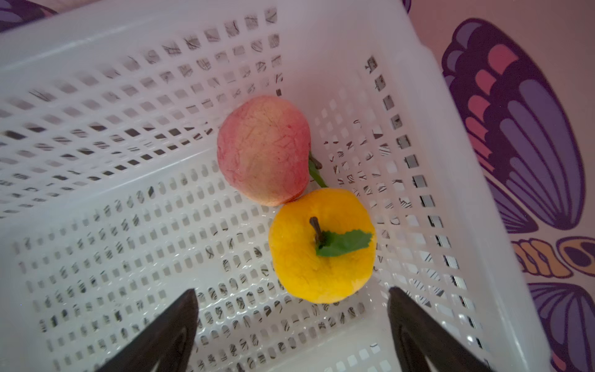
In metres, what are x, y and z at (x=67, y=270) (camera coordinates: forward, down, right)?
(0.175, 0.069, -0.189)

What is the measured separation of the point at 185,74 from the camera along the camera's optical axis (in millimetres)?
120

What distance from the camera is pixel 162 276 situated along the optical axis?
0.181 meters

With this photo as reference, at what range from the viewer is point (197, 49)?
109mm

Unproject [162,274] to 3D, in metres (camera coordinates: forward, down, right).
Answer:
(0.181, 0.074, -0.112)

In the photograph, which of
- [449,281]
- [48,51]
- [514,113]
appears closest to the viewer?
[48,51]

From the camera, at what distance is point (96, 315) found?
0.175 metres

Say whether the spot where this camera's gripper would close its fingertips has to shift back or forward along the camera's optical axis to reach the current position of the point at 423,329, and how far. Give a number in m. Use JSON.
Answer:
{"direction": "back", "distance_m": 0.024}

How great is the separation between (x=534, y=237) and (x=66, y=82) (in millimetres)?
308

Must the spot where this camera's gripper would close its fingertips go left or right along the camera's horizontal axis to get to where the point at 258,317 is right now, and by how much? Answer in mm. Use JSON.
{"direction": "left", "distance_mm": 31}

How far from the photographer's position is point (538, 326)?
91 mm

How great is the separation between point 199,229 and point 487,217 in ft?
0.635

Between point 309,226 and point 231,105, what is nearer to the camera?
point 309,226

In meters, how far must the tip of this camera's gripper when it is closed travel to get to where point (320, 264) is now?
0.033

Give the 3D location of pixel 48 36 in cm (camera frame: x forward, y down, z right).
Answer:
(8.3, -5.5, -9.8)

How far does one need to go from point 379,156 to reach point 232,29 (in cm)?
10.6

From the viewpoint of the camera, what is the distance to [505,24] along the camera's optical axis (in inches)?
5.14

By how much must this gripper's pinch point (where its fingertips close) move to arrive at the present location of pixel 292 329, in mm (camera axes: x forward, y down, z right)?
(88, 69, -1)

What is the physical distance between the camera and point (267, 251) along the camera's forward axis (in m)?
0.187

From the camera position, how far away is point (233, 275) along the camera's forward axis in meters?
0.183

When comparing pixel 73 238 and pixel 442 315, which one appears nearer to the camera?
pixel 442 315

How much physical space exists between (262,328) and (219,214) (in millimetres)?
99

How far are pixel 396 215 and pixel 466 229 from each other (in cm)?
4.2

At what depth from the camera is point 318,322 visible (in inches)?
7.26

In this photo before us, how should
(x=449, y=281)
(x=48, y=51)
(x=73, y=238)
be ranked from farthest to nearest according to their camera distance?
(x=73, y=238), (x=449, y=281), (x=48, y=51)

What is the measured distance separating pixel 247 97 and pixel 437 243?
0.150 metres

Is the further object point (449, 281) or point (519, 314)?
point (449, 281)
